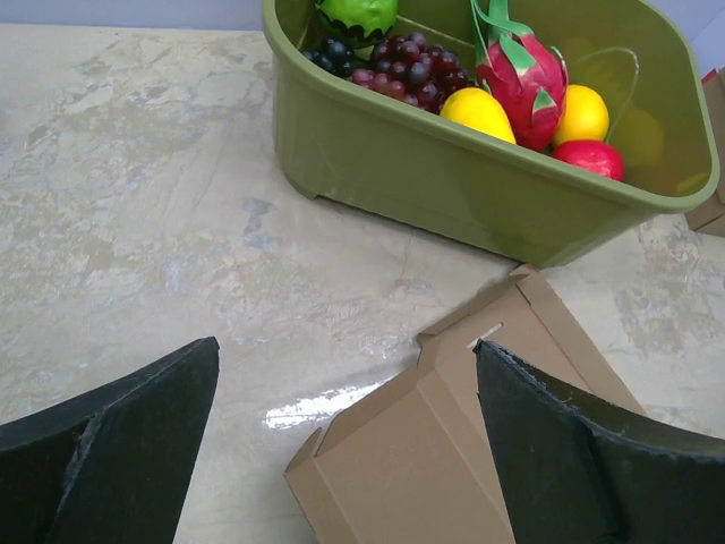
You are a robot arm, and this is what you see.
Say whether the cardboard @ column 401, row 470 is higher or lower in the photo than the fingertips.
lower
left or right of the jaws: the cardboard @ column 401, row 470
right
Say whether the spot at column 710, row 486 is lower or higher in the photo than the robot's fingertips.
lower
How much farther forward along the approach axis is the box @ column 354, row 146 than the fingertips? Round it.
22cm
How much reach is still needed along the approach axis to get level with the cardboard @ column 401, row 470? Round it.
4cm
